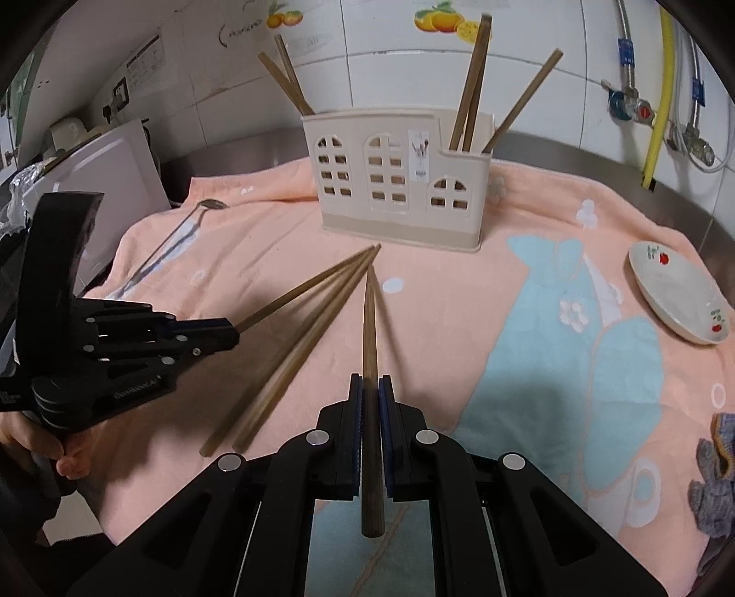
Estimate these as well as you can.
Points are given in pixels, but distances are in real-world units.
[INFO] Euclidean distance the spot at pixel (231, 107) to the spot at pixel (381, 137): 36 centimeters
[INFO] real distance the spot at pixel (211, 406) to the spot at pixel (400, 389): 14 centimeters
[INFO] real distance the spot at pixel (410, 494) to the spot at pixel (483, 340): 16 centimeters
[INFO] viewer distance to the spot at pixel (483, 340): 20 centimeters
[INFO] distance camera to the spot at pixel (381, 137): 22 centimeters
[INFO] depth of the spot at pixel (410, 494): 7 centimeters
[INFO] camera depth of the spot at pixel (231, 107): 37 centimeters
